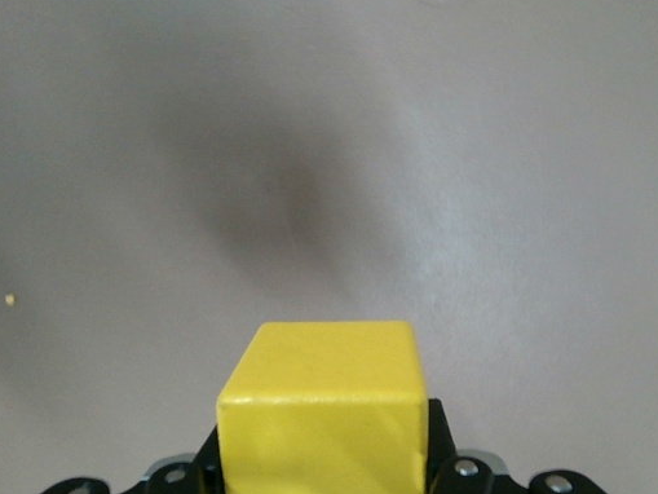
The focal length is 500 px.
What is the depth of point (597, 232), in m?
0.28
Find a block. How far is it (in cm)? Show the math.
Pixel: (322, 401)
Edges: (219, 435), (427, 435)
Size in the image = 427 - 219 = 208 px
Actual size ≈ 4.8 cm
Depth = focal length · actual size / size in the image = 500 · 4.8 / 208 = 11.5 cm
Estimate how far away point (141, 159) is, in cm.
27.4
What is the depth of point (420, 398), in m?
0.12
